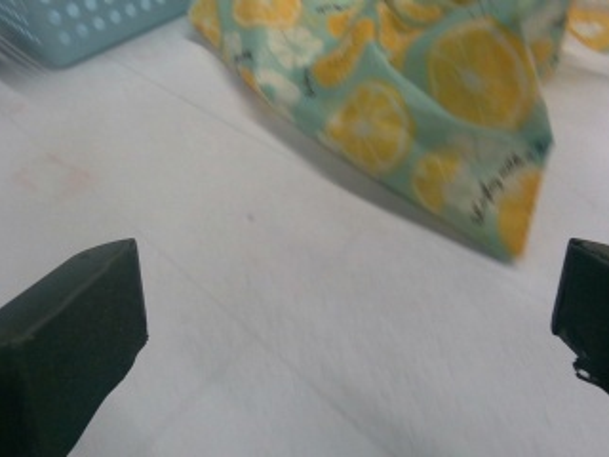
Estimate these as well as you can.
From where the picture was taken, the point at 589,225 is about 20.3 centimeters away.
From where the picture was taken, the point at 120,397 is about 16.4 centimeters away.
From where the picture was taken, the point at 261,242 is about 20.8 centimeters away.
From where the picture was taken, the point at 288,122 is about 27.0 centimeters away.
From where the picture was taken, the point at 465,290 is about 18.4 centimeters away.
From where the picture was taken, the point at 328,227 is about 21.2 centimeters away.
